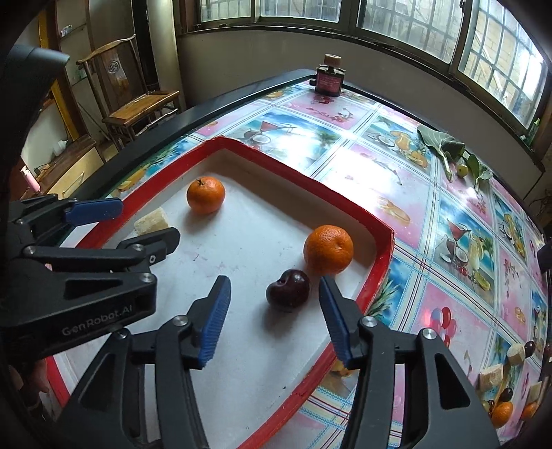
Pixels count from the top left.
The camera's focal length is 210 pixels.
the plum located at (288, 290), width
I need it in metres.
0.031 metres

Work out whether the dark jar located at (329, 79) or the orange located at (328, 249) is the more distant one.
the dark jar

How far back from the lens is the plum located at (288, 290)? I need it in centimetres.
13.3 centimetres

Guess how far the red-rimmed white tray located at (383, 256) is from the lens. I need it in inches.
5.9 inches

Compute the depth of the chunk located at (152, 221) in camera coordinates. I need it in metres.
0.153 metres

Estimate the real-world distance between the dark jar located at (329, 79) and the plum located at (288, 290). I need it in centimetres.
41.4 centimetres

